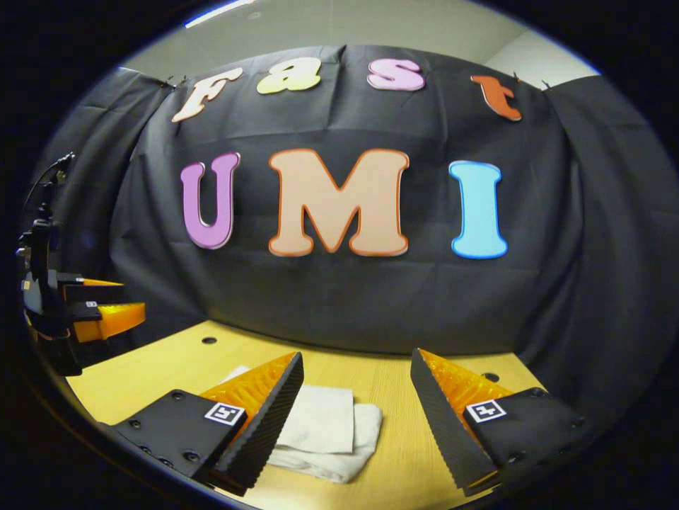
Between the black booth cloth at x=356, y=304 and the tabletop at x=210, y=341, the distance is 526 mm.
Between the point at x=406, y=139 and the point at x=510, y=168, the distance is 332 mm.
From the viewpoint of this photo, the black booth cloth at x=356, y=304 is 595 mm away.
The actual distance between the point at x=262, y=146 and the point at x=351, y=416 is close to 763 mm.
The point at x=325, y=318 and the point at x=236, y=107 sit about 834 mm from each other.
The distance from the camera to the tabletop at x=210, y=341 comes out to 636 mm.
